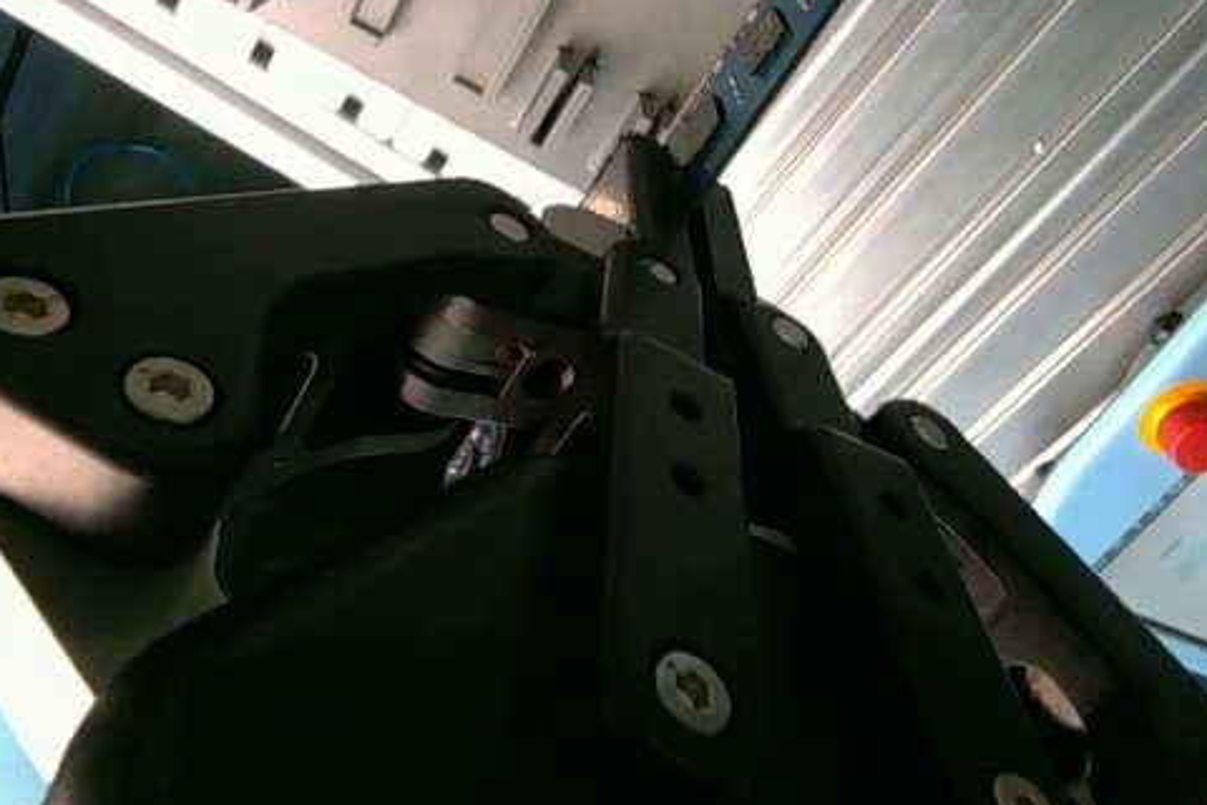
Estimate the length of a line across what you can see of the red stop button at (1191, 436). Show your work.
True span ≈ 3.7 cm
Opposite edges: (1175, 386), (1204, 474)
Apparent span = √((1204 - 1175)² + (474 - 386)²) = 93 px
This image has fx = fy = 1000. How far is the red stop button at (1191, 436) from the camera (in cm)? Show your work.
Distance = focal length · true span / apparent span = 1000 · 3.7 / 93 = 39.8 cm
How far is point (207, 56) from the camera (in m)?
0.394
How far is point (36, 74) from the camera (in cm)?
127.0
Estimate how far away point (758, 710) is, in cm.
7.0
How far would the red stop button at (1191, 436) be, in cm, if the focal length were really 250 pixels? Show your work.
Distance = focal length · true span / apparent span = 250 · 3.7 / 93 = 9.9 cm
